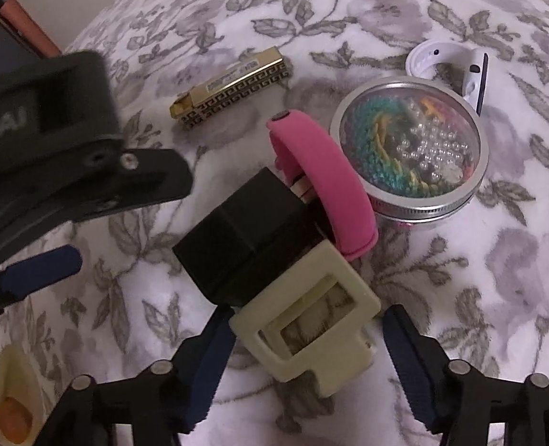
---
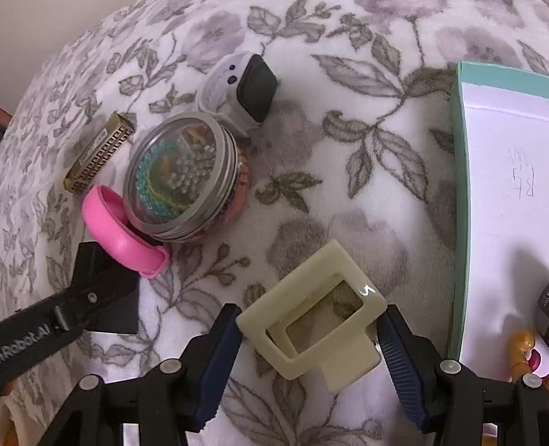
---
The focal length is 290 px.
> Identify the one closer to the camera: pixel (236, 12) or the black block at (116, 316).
the black block at (116, 316)
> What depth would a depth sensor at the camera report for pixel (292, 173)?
153 mm
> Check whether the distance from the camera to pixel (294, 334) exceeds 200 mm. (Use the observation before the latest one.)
no
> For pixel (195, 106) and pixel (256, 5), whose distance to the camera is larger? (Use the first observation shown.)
pixel (256, 5)
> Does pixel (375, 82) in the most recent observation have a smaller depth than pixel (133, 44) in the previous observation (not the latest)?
yes
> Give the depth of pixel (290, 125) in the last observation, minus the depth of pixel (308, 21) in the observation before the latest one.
-36 mm
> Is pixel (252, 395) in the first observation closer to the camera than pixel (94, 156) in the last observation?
yes
